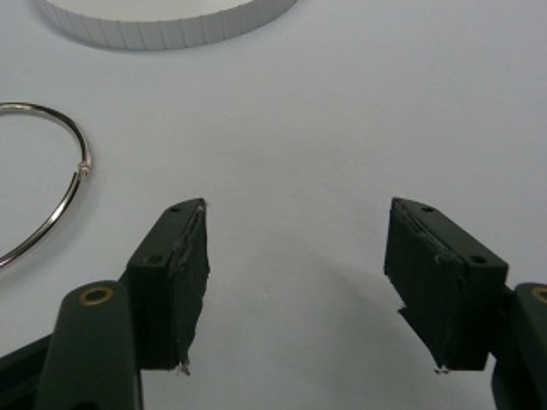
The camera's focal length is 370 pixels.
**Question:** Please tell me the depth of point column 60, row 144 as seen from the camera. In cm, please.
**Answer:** 15.5

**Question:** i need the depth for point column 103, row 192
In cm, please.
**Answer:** 14.2

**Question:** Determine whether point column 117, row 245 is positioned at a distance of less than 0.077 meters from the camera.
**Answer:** Nope

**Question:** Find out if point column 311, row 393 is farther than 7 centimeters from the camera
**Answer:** Yep

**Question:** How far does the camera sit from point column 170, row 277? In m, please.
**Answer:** 0.066

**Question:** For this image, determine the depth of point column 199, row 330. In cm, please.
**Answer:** 11.6

